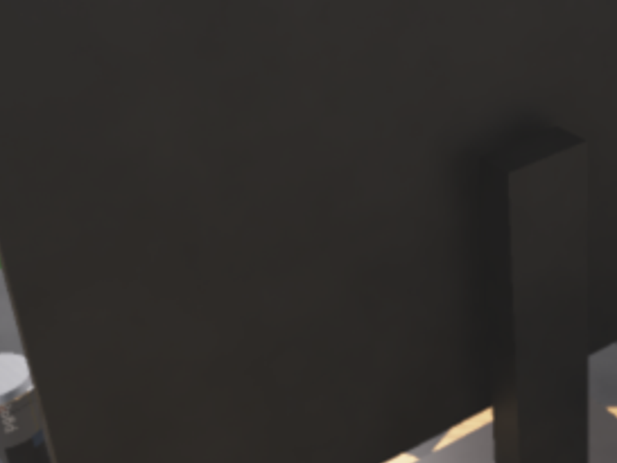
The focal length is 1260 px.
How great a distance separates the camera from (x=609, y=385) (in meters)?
0.932

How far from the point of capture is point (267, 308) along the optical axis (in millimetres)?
636

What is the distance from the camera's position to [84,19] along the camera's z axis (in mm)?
525

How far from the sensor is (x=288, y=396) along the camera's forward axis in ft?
2.185

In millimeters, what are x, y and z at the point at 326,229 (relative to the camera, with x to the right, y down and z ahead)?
(9, -1, 635)

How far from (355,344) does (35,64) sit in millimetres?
243

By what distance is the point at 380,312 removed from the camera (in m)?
0.677

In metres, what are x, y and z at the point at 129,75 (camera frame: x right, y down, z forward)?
(-0.076, -0.067, 0.545)

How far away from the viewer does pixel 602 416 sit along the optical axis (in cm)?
88.6

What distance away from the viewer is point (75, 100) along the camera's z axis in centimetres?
53.7

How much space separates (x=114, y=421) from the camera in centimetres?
61.4
